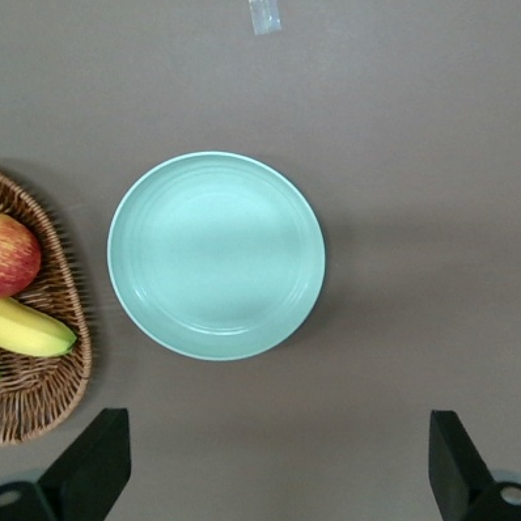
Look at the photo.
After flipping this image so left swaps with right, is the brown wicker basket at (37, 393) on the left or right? right
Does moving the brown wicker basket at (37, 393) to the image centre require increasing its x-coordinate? yes
